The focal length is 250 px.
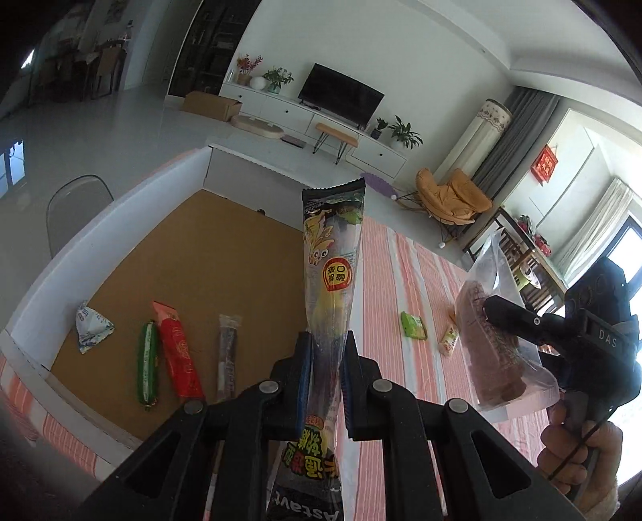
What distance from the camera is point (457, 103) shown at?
2090mm

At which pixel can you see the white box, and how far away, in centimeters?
[120, 209], 22.0 centimeters

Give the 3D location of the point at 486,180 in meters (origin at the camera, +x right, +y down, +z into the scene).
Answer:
(1.823, -1.075, 2.201)

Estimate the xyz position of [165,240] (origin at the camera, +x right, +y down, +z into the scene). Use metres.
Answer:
(-0.253, -0.056, 0.331)

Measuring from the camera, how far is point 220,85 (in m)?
2.05

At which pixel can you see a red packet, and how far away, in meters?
(176, 354), 0.220 meters

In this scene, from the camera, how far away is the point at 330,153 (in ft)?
8.37

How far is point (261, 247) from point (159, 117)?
254.2 centimetres

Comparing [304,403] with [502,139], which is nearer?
[304,403]

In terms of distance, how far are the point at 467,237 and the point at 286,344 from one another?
9.123 feet

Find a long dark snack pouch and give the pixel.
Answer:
[332,256]

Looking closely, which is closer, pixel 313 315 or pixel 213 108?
pixel 313 315

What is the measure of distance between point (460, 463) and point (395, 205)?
2512 mm

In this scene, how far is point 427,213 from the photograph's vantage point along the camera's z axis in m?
2.64

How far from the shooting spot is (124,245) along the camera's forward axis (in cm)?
26.3

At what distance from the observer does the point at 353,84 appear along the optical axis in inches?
83.30

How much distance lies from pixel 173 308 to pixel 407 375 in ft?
1.21

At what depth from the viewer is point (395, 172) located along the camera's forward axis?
2.65 m

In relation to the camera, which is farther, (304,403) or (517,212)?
(517,212)

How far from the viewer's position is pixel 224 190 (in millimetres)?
451
